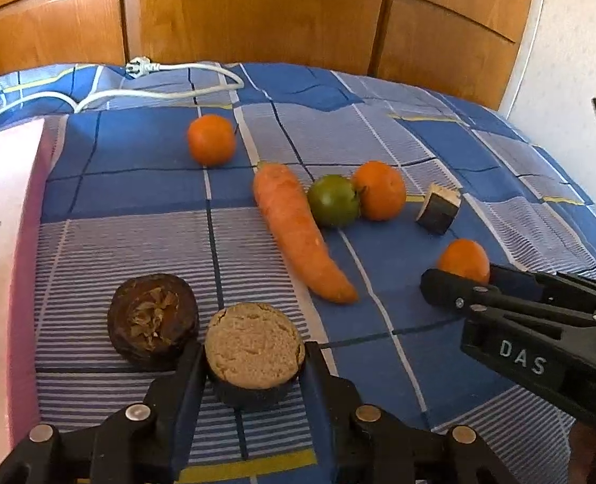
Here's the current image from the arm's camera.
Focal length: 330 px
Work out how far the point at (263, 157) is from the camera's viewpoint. 10.0 in
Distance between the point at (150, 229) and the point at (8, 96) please 15.5 in
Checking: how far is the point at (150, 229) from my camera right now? 7.0 in
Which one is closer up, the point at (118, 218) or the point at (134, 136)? The point at (118, 218)
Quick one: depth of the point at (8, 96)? 11.5 in
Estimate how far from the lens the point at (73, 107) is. 11.2 in
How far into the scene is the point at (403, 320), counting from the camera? 6.3 in
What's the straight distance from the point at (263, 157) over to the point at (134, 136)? 4.4 in
